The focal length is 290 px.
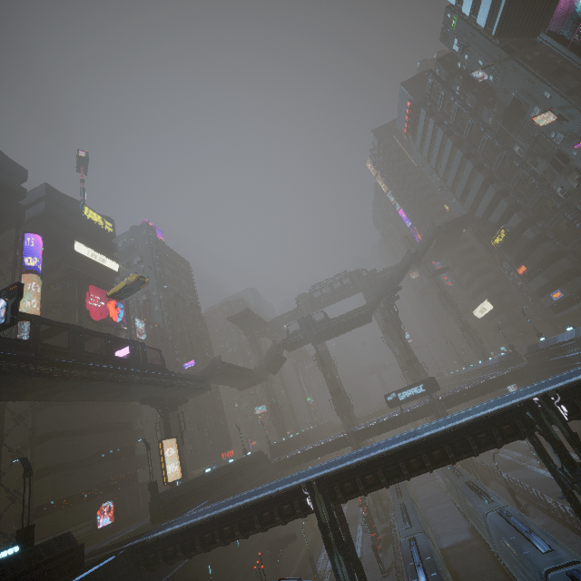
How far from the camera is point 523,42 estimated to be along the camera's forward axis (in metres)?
36.4

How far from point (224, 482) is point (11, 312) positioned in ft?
87.9

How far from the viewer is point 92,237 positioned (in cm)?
4447

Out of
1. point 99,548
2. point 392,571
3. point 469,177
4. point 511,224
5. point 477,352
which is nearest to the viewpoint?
point 99,548

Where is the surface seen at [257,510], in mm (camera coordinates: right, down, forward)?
(-2001, 13297, 17547)

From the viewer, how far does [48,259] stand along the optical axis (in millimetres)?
38812

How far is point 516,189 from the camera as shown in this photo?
144 feet

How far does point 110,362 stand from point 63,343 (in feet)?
47.7

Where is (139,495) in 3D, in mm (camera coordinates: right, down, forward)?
(-17284, 23409, 33219)

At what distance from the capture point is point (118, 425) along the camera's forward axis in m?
36.1

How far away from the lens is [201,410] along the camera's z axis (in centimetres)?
5000

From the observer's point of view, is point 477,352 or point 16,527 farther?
point 477,352

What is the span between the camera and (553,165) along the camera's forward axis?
38.2m

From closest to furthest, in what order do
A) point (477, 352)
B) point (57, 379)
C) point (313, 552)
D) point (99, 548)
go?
point (57, 379) → point (99, 548) → point (313, 552) → point (477, 352)

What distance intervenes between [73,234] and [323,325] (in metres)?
42.0

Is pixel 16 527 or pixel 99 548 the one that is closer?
pixel 99 548

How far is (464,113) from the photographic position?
46219 mm

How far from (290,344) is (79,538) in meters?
37.5

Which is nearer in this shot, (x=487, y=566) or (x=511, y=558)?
(x=511, y=558)

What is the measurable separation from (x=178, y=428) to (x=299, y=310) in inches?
1908

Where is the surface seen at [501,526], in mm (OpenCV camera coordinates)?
(15246, 17083, 20984)

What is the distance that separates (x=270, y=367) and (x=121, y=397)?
31.2m

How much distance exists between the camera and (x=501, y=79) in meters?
39.8
